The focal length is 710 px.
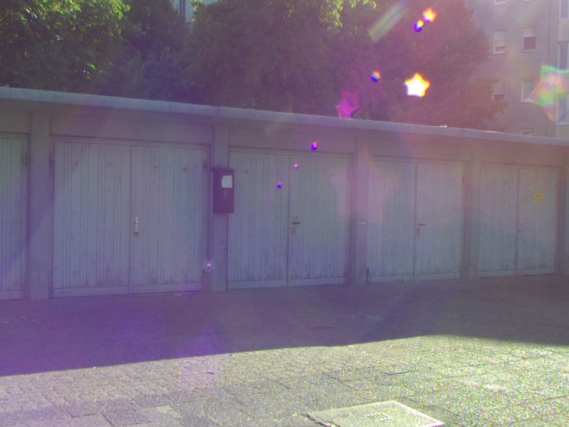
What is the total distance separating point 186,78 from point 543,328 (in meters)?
14.7

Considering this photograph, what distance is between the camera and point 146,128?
10548mm

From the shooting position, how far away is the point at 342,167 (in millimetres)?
12646

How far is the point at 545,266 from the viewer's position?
1550 cm

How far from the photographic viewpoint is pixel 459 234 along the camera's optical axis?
1416cm

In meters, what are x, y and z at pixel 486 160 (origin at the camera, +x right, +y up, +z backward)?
(4.05, 1.03, -14.58)

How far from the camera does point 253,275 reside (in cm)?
1171

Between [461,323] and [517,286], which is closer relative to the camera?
[461,323]

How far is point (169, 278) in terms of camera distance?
10908mm

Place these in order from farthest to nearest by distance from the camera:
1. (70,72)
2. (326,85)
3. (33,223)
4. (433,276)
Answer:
1. (326,85)
2. (70,72)
3. (433,276)
4. (33,223)

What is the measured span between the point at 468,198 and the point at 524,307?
13.2 feet

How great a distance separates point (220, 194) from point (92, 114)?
2.25 metres

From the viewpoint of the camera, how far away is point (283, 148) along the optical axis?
12.0 metres

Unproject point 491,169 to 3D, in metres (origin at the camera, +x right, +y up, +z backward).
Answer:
(4.14, 0.85, -14.60)

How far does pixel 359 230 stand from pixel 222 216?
8.99ft

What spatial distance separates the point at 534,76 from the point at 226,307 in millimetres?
34542

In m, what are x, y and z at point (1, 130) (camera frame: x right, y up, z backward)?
(-3.89, 1.10, -9.50)

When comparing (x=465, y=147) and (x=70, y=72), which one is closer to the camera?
(x=465, y=147)

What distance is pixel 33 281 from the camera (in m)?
9.65

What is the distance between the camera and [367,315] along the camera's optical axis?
9565mm

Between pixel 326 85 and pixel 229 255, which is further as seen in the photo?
pixel 326 85

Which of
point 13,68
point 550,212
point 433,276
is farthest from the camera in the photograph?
point 13,68

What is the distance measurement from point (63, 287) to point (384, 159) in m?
6.23
